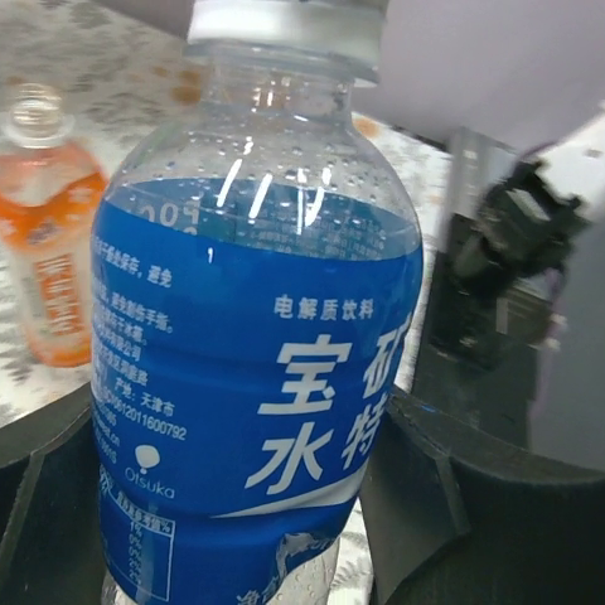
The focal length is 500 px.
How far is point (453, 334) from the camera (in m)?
0.493
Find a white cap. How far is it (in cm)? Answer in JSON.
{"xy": [345, 28], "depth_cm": 7.1}
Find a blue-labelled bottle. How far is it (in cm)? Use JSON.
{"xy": [259, 252], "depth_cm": 6.4}
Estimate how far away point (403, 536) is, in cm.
9.1
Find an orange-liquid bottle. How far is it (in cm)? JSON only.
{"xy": [47, 183], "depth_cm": 25.1}
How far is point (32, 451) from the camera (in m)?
0.078
